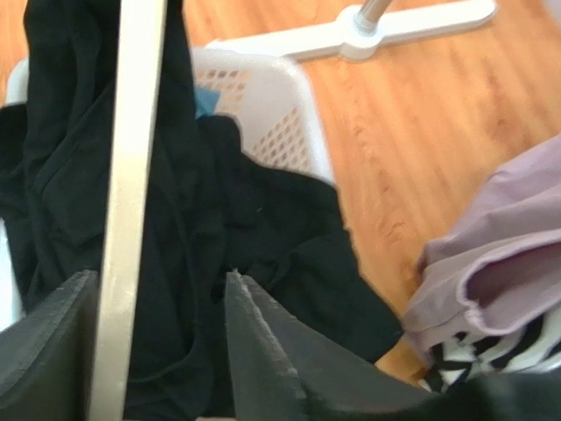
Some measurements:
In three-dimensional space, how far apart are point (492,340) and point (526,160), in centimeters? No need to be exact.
Roughly 24 centimeters in a straight line.

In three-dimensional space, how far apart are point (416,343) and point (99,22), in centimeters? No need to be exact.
Roughly 36 centimeters in a straight line.

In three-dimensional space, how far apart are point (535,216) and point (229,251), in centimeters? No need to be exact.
Roughly 21 centimeters in a straight line.

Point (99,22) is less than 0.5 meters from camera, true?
Yes

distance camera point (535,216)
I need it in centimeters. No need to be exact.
The depth is 41 centimeters.

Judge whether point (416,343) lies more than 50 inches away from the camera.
No

